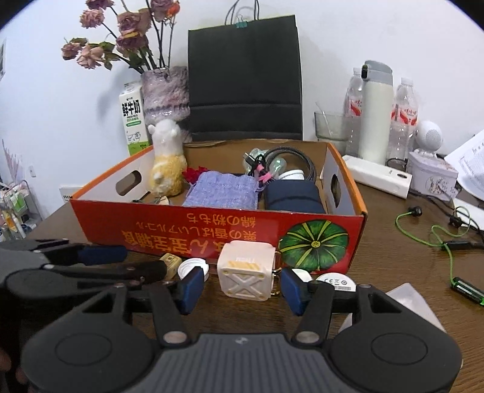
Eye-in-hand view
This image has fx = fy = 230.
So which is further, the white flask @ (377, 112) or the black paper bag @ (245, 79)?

The black paper bag.

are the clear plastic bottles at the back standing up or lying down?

they're standing upright.

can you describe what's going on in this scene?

a red-sided box full of mixed items sits on a dark wooden table, with a cream cube in front of it and black gripper parts in the foreground. behind it are dried-looking flowers, a black bag and some bottles. a green cable and a few white items lie off to the right.

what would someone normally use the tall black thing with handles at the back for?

it's a bag, normally used for carrying things like shopping or gifts.

